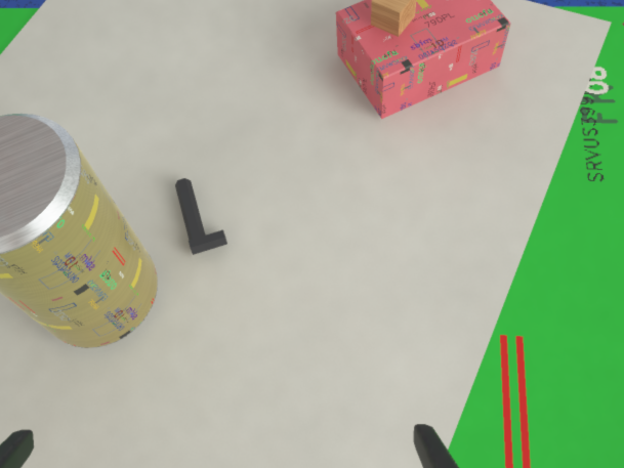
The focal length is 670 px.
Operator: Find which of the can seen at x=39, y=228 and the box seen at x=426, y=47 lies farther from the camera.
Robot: The box
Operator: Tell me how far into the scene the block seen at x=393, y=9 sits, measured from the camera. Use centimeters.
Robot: Approx. 37.1 cm
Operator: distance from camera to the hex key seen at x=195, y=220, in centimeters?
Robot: Approx. 37.4 cm
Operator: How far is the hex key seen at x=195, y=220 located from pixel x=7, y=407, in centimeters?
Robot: Approx. 13.7 cm
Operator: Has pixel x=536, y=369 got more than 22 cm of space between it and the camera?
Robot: Yes
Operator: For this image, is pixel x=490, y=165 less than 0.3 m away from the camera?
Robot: No
